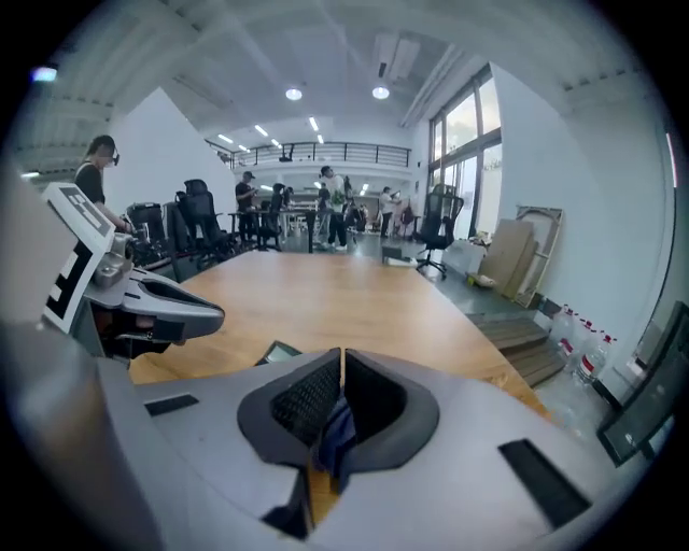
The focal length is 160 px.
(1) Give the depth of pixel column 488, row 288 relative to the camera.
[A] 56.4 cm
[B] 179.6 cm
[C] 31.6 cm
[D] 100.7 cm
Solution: [B]
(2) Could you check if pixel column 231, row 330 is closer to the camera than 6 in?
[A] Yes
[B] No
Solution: [B]
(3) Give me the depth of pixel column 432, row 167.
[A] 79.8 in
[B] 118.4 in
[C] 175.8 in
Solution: [C]
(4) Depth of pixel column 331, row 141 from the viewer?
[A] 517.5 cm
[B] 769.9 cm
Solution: [A]
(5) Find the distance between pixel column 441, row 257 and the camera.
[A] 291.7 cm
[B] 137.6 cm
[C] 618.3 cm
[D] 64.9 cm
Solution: [A]
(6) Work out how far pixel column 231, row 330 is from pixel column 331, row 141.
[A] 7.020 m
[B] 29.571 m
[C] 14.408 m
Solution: [A]
